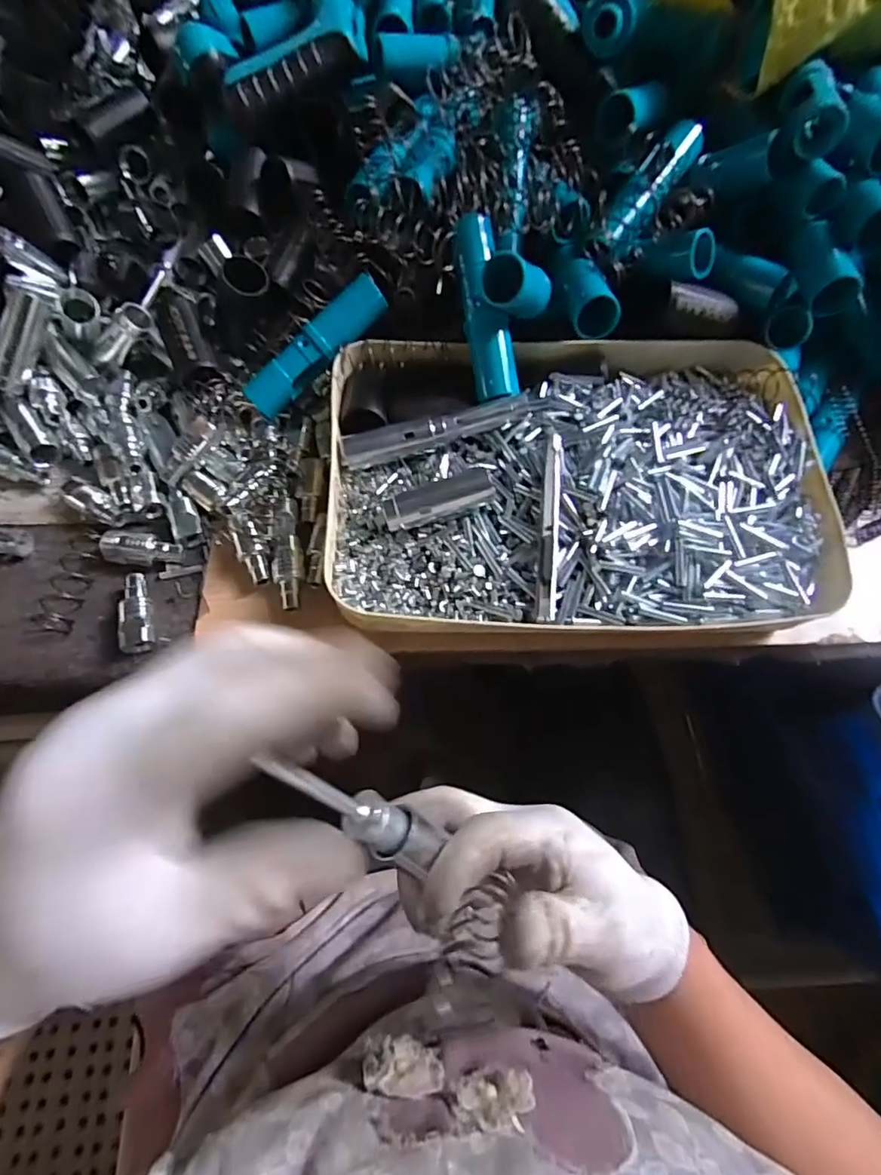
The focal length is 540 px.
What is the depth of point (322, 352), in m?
0.374
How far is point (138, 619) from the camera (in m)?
0.340
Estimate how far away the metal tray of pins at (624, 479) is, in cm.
37.1
